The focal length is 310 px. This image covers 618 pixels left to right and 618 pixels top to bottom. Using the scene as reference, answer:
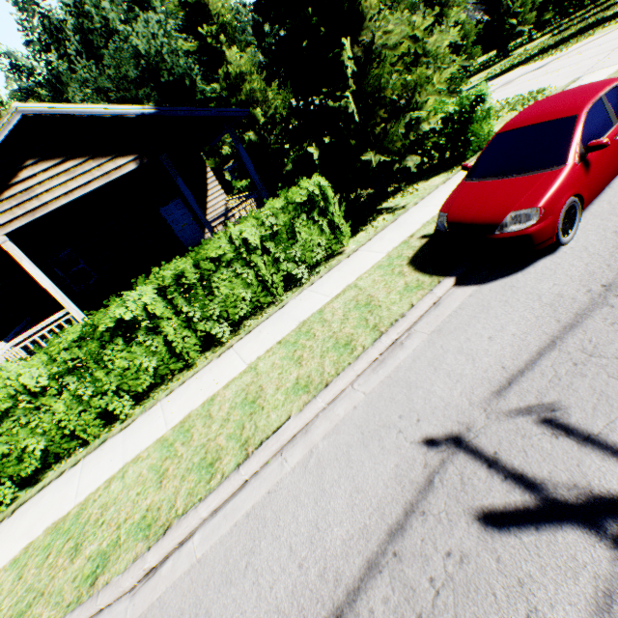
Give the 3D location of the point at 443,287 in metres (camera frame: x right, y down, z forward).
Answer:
(2.26, -0.36, 5.18)

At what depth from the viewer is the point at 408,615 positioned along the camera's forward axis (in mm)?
2328

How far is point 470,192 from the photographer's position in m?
5.38

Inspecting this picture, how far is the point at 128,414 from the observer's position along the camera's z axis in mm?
6590

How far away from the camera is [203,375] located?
6477mm

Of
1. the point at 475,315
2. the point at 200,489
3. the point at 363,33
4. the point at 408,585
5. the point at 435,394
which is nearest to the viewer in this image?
the point at 408,585

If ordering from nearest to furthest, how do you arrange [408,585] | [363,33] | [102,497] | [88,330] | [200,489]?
[408,585]
[200,489]
[102,497]
[88,330]
[363,33]

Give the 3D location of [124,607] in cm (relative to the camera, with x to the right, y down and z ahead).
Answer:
(-202, 326, 337)

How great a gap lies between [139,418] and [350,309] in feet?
15.6

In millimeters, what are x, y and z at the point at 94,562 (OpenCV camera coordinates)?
(-2704, 3190, 3889)

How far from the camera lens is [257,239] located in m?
7.18

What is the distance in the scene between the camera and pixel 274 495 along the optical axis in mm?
3637

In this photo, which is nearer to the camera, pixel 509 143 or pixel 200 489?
pixel 200 489

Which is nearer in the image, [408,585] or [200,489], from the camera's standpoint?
[408,585]

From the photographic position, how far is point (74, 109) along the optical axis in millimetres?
8203

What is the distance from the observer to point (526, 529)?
7.92 ft

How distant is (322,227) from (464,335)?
4946 millimetres

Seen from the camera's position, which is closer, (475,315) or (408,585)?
(408,585)

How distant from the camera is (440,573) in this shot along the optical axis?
2438mm

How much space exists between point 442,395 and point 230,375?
12.8 feet

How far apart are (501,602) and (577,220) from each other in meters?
5.17

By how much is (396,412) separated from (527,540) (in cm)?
163

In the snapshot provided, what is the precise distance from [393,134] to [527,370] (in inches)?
272
